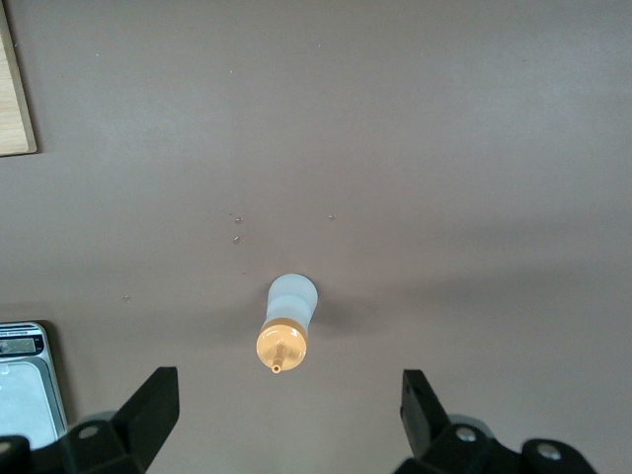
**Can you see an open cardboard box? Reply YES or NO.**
NO

